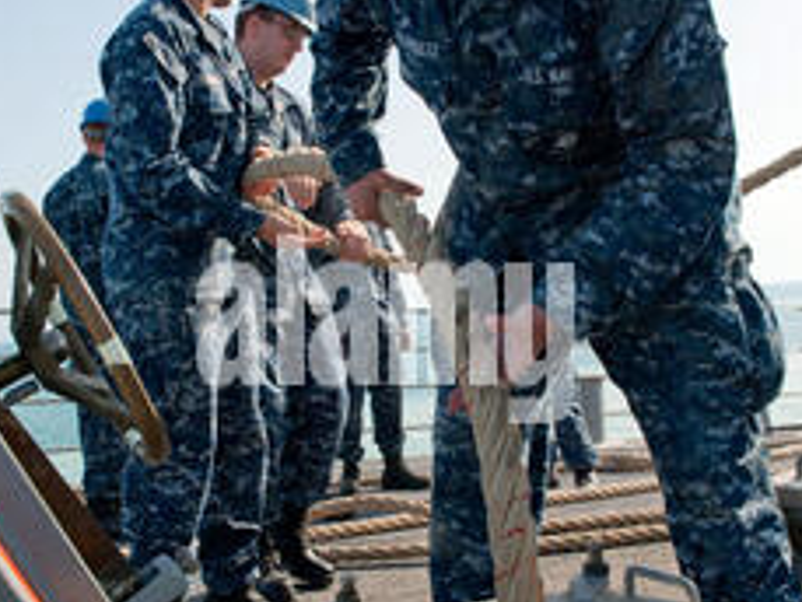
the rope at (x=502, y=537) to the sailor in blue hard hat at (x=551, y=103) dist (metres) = 0.64
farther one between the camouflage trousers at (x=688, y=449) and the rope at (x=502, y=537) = camouflage trousers
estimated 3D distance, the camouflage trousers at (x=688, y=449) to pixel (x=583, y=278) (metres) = 0.36
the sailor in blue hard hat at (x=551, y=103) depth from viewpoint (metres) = 2.22
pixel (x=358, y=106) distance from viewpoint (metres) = 2.50
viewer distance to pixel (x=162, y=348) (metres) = 3.09
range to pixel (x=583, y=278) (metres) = 2.06
